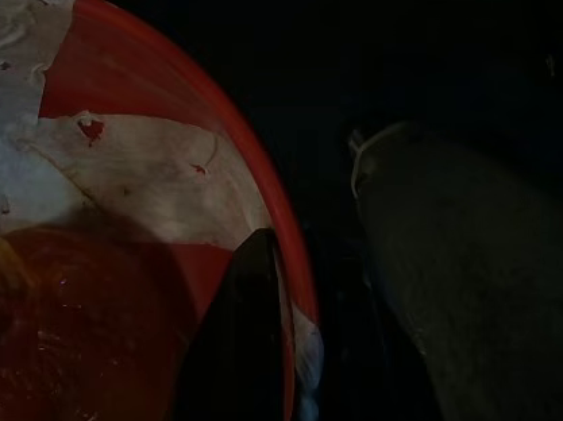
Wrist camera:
(1) which one is more distant the red bowl at [116, 70] or the surface at [2, 401]
Solution: the surface at [2, 401]
(2) How far away does the surface at [274, 188] sit from the point where this was shot?
Solution: approximately 8.4 cm
(3) how far away is the surface at [53, 274] from the camera in this shot
Solution: approximately 15.2 cm
(4) Say the depth of the surface at [377, 315].
Solution: approximately 7.7 cm
(5) How far into the scene is the surface at [340, 126], counting from the camera?
Solution: approximately 60.5 cm
(6) Estimate the camera's range to the surface at [118, 153].
Solution: approximately 13.3 cm
(7) From the surface at [2, 401], how far is the red bowl at [116, 70]?
Solution: approximately 8.7 cm
(8) Find out if the surface at [50, 130] is farther than 20 cm from the camera
Solution: no
